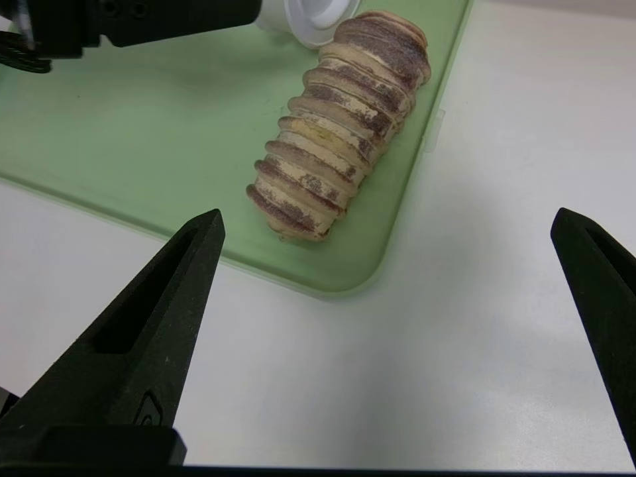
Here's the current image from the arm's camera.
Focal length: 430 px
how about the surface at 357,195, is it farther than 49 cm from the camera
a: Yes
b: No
b: No
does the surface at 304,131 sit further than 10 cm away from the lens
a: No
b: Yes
b: Yes
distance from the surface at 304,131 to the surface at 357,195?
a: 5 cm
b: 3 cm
a: 5 cm
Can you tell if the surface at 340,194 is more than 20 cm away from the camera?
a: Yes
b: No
a: Yes
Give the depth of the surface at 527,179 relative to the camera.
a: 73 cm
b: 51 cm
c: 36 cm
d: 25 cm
d: 25 cm
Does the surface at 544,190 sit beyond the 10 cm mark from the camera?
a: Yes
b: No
a: Yes
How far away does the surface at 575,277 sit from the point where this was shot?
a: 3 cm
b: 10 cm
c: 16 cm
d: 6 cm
b: 10 cm
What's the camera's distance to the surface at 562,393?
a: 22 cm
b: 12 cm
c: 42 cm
a: 22 cm
